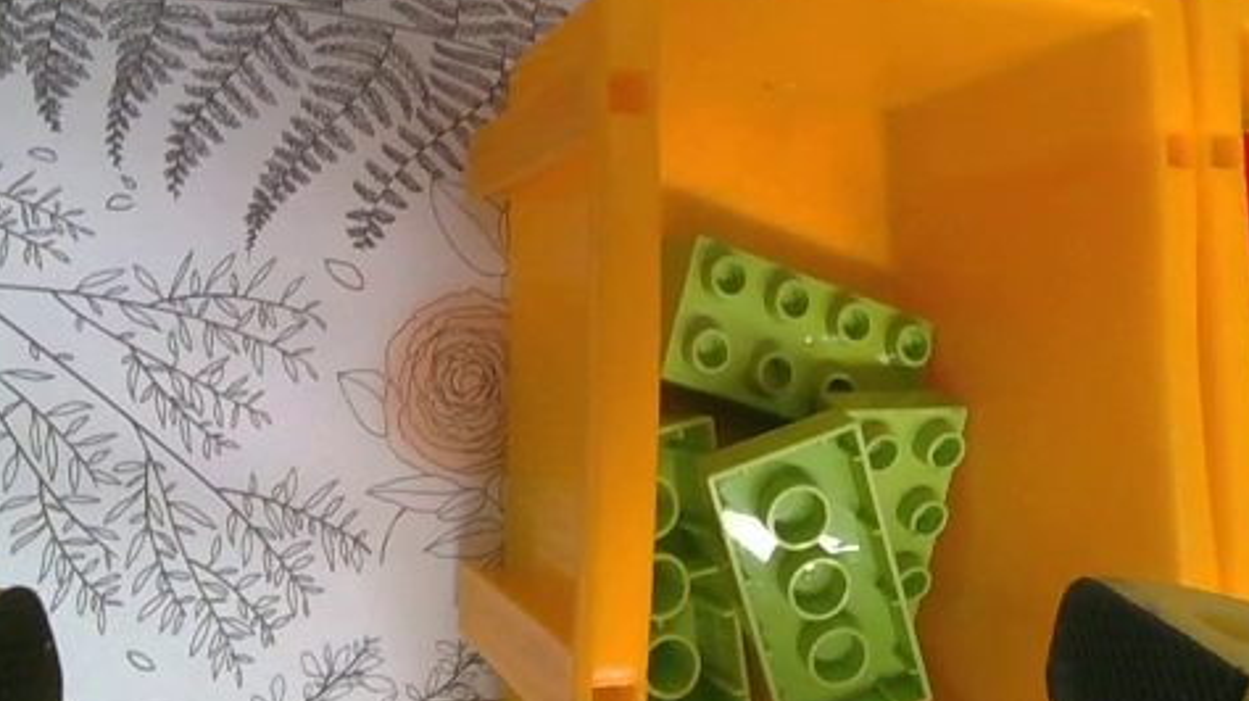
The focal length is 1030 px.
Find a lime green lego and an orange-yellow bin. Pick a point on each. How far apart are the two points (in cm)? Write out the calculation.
Lime green lego: pixel (828, 623), depth ≈ 20.4 cm
Orange-yellow bin: pixel (981, 135), depth ≈ 22.8 cm
Gap across the image ≈ 10.8 cm
Depth gap = 22.8 − 20.4 = 2.4 cm
Total distance = √(gap across the image² + depth gap²) = √(10.8² + 2.4²) = 11.1 cm
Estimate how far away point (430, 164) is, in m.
0.224
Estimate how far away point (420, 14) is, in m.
0.226
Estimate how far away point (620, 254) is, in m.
0.150
